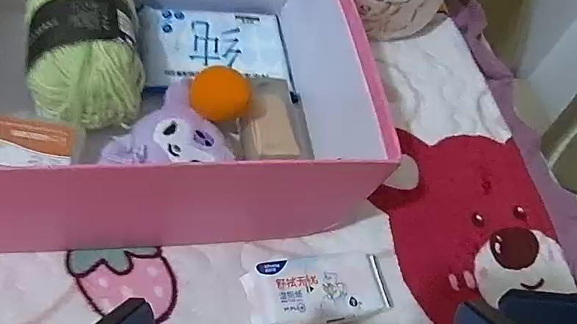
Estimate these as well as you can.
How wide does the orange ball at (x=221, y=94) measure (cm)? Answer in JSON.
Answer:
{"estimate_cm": 4.3}
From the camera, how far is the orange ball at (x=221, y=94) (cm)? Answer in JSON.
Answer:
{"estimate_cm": 34.9}
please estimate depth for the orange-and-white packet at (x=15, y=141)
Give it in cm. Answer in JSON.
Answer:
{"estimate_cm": 29.4}
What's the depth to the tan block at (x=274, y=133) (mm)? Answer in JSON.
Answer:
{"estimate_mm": 365}
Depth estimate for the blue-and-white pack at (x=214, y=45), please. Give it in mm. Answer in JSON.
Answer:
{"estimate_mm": 400}
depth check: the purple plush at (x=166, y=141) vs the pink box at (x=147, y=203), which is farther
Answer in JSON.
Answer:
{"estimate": "purple plush"}
